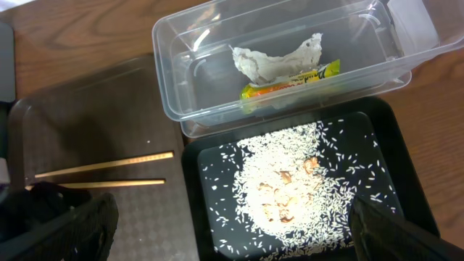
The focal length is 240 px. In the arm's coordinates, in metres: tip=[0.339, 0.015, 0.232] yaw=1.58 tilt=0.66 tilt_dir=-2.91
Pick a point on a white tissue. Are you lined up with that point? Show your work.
White tissue: pixel (262, 67)
Where the gripper would land if lowered vertically: (259, 190)
Offset right in the picture ≈ 0.009 m
Offset up in the picture ≈ 0.168 m
Picture right, in the arm's axes = (cos(yaw), sin(yaw)) = (cos(1.58), sin(1.58)) = (-0.009, 1.000)
Picture up, in the arm's axes = (-sin(yaw), cos(yaw)) = (-1.000, -0.009)
Move = offset right * picture right + offset up * picture up = 0.009 * (-0.009, 1.000) + 0.168 * (-1.000, -0.009) = (-0.168, 0.007) m
Goal = tip + move = (0.339, 0.015) + (-0.168, 0.007) = (0.171, 0.022) m
Distance to move = sqrt((-0.168)^2 + 0.007^2) = 0.168 m
Lined up (within 0.02 m)? 0.168 >= 0.02, so no
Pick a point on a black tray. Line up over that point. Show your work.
Black tray: pixel (374, 109)
Where the gripper would land if lowered vertically: (259, 190)
Offset right in the picture ≈ 0.153 m
Offset up in the picture ≈ 0.105 m
Picture right, in the arm's axes = (cos(yaw), sin(yaw)) = (cos(1.58), sin(1.58)) = (-0.009, 1.000)
Picture up, in the arm's axes = (-sin(yaw), cos(yaw)) = (-1.000, -0.009)
Move = offset right * picture right + offset up * picture up = 0.153 * (-0.009, 1.000) + 0.105 * (-1.000, -0.009) = (-0.106, 0.152) m
Goal = tip + move = (0.339, 0.015) + (-0.106, 0.152) = (0.233, 0.167) m
Distance to move = sqrt((-0.106)^2 + 0.152^2) = 0.185 m
Lined up already (within 0.02 m)? 0.185 >= 0.02, so no
